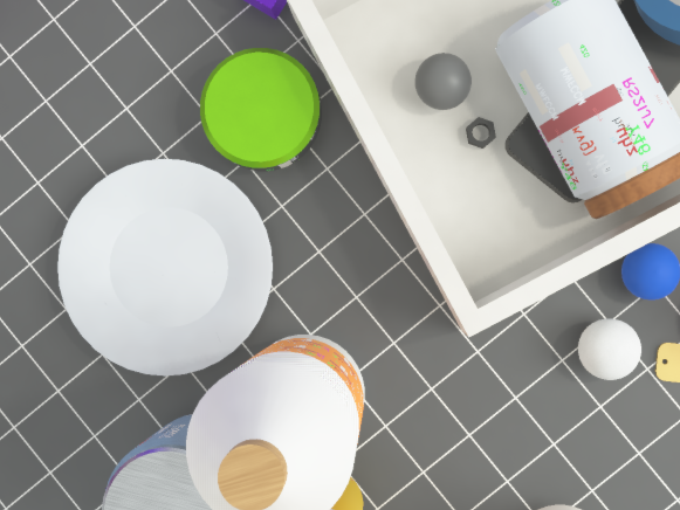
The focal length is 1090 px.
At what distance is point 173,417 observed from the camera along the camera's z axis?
79.7 cm

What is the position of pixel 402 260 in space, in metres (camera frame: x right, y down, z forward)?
(0.045, 0.004, 0.791)

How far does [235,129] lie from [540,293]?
0.782ft

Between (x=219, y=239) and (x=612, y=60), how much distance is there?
0.301 metres

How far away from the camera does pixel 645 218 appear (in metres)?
0.729

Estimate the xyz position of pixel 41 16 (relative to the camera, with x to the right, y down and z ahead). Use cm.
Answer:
(-22.1, -17.7, 80.4)

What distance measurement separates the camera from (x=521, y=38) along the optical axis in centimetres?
71.3

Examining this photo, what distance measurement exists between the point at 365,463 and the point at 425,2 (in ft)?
1.107

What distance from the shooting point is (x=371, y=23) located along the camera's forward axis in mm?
790

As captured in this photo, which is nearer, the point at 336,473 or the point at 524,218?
the point at 336,473

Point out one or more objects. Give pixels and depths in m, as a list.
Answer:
- nut (487, 125): 0.776 m
- ball (609, 349): 0.742 m
- plate (165, 267): 0.794 m

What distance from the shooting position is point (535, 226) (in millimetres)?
784

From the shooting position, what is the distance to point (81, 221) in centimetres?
78.6

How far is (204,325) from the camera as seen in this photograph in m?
0.789

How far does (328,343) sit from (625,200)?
224 millimetres

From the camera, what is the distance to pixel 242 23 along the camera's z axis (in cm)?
79.7
